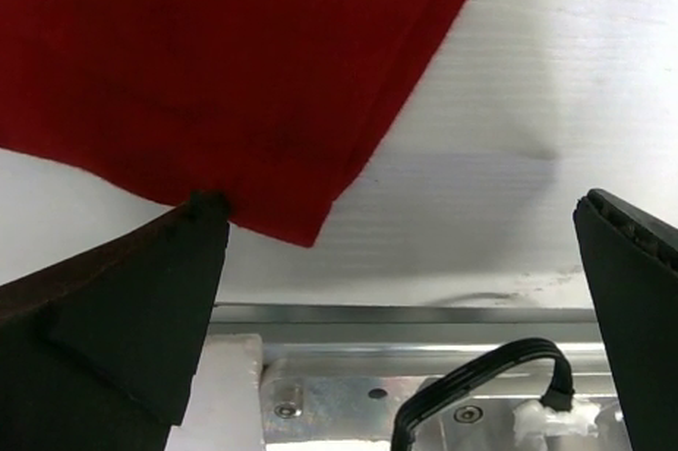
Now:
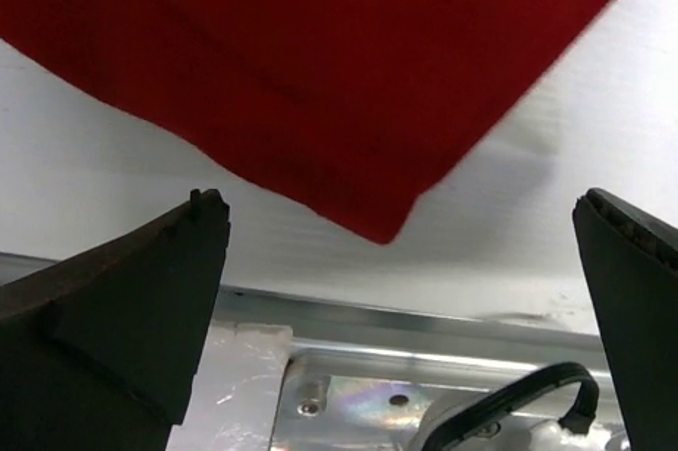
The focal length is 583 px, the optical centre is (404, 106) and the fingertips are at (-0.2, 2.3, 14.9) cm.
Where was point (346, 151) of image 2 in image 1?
[250, 161]
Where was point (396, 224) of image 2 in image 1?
[316, 226]
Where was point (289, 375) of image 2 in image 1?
[265, 380]
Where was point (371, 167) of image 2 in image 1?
[279, 174]
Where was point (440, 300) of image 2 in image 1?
[412, 291]
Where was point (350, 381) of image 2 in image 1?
[327, 380]
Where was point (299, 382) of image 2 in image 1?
[276, 387]
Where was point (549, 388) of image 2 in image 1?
[511, 364]
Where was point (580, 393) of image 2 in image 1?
[555, 370]
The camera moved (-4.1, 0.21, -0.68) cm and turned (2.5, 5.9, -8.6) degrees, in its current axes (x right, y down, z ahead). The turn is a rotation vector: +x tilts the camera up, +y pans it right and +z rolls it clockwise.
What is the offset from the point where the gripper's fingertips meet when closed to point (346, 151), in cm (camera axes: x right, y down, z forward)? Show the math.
Same point in image 1: (250, 161)
Lens distortion: small
With the camera's turn undone = (250, 161) rotated by (-2.5, -5.9, 8.6) degrees = (174, 160)
Shift in x = 174 - 346 = -172 px
Pixels from centre = 174 - 404 = -230 px
Depth = (focal length × move right - pixels from centre × move ahead) / shift = (583 × (-4.1) - (-230) × (-0.68)) / (-172) = (-2390.3 - 156.4) / (-172) = -2546.7 / (-172) = 14.8 cm
Right of the camera = (x - centre x) × depth / focal length = (346 - 404) × 14.8 / 583 = -1.5 cm
Down from the camera = (y - centre y) × depth / focal length = (151 - 106) × 14.8 / 583 = 1.1 cm
From the fingertips = (right, down, depth) - fingertips = (-1.5, 1.1, 14.8) - (-0.2, 2.3, 14.9) = (-1.3, -1.2, -0.1) cm
Between the fingers? maybe
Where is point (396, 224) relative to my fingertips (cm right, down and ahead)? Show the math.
Same point in image 1: (316, 226)
Lens distortion: small
With the camera's turn undone = (316, 226) rotated by (-2.5, -5.9, 8.6) degrees = (233, 236)
Shift in x = 233 - 396 = -163 px
Pixels from centre = 233 - 404 = -171 px
Depth = (focal length × move right - pixels from centre × move ahead) / shift = (583 × (-4.1) - (-171) × (-0.68)) / (-163) = (-2390.3 - 116.28) / (-163) = -2506.58 / (-163) = 15.4 cm
Right of the camera = (x - centre x) × depth / focal length = (396 - 404) × 15.4 / 583 = -0.2 cm
Down from the camera = (y - centre y) × depth / focal length = (224 - 106) × 15.4 / 583 = 3.1 cm
From the fingertips = (right, down, depth) - fingertips = (-0.2, 3.1, 15.4) - (-0.2, 2.3, 14.9) = (0.0, 0.8, 0.5) cm
Between the fingers? yes
